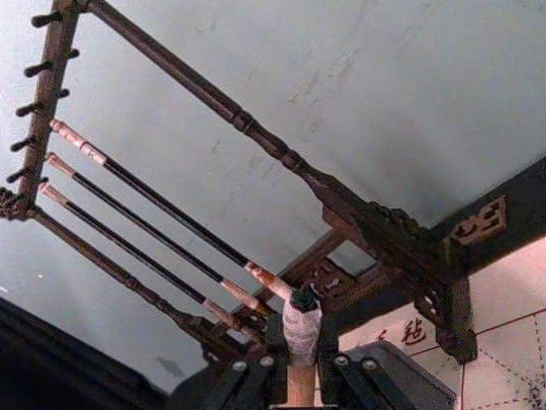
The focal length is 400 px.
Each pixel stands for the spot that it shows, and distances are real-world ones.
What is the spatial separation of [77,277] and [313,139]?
1.898 feet

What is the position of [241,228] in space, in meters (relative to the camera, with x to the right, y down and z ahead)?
(-0.039, 0.029, 0.498)

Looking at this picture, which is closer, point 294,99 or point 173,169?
point 294,99

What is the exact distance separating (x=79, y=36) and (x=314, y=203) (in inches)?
11.60

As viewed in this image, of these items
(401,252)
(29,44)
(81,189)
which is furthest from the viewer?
(81,189)

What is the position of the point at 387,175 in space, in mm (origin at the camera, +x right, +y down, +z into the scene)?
(110, -28, 378)

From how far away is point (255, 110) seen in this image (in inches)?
15.05

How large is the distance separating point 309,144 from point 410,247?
0.498ft

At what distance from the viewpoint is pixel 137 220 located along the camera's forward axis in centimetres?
34.0

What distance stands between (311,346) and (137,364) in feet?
2.956

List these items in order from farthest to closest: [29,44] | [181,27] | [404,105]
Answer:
[29,44] → [181,27] → [404,105]

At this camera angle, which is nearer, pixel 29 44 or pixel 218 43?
pixel 218 43

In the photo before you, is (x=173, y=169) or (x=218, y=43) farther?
(x=173, y=169)

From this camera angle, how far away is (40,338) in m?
0.919

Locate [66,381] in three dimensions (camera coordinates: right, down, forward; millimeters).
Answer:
(-465, 397, 907)

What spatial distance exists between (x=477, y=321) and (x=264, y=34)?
0.271 m

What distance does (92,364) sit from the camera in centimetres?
93.5

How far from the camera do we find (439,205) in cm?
37.8

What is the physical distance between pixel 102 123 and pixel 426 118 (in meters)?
0.352

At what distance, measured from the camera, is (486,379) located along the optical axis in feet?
0.750

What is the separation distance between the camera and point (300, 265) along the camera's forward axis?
31.9 centimetres

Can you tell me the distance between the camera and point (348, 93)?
1.111 ft

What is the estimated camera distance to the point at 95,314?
2.709 feet
